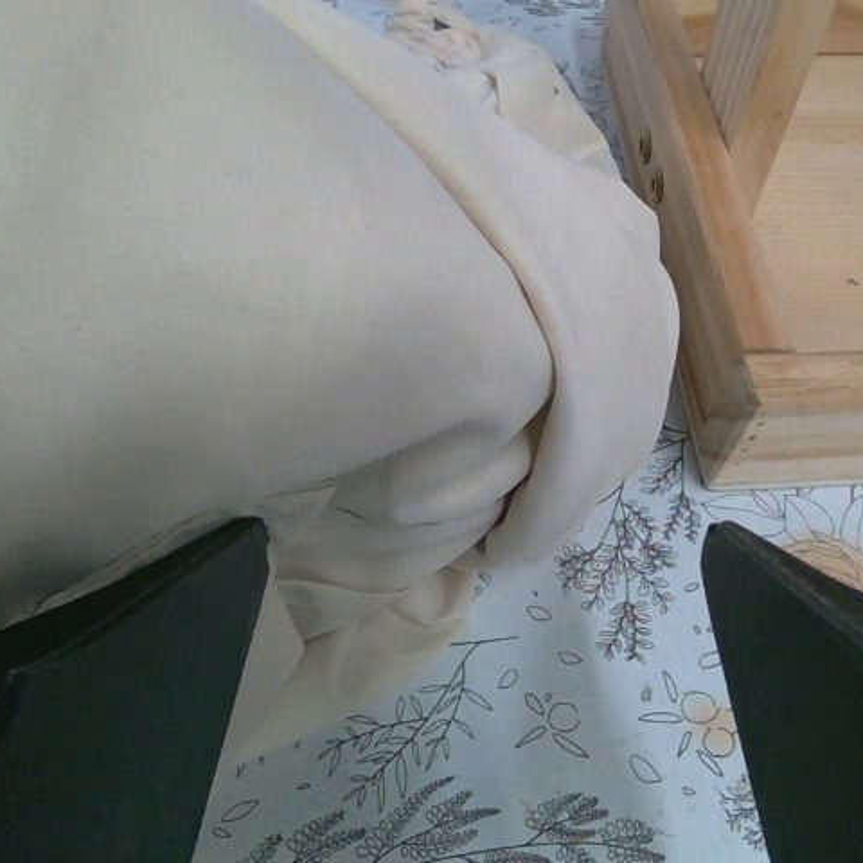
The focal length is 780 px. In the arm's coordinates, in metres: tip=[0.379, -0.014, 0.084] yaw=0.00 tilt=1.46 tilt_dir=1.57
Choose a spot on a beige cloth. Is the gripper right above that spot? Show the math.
Beige cloth: at (195, 261)
Spot straight below the gripper: (481, 659)
Gap right in the image: about -0.037 m
Gap up in the image: about 0.003 m
Image right, in the arm's axes = (cos(yaw), sin(yaw)) = (cos(0.00), sin(0.00)) = (1.000, 0.000)
Image up, in the arm's axes = (-sin(yaw), cos(yaw)) = (0.000, 1.000)
Move = gap right * image right + gap up * image up = -0.037 * (1.000, 0.000) + 0.003 * (0.000, 1.000) = (-0.037, 0.003) m
Target = tip + move = (0.379, -0.014) + (-0.037, 0.003) = (0.342, -0.011) m
Distance to move = sqrt((-0.037)^2 + 0.003^2) = 0.037 m
Lined up (within 0.02 m)? 0.037 >= 0.02, so no
